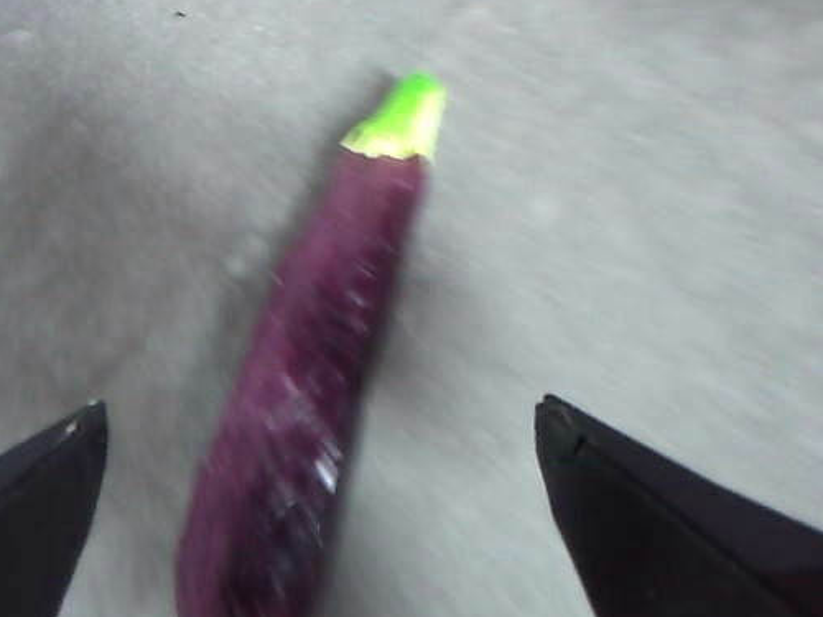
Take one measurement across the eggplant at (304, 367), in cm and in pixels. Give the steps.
Real span ~ 3.6 cm
Edges: (246, 352), (365, 383)
Span in pixels = sqrt((365 - 246)**2 + (383 - 352)**2) = 123 px
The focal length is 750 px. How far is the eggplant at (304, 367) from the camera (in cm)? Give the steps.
Distance = focal length * real span / span in pixels = 750 * 3.6 / 123 = 22.0 cm
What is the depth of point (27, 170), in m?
0.266
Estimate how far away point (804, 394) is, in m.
0.224
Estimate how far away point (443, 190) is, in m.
0.249
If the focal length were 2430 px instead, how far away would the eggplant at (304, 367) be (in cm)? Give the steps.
Distance = focal length * real span / span in pixels = 2430 * 3.6 / 123 = 71.1 cm
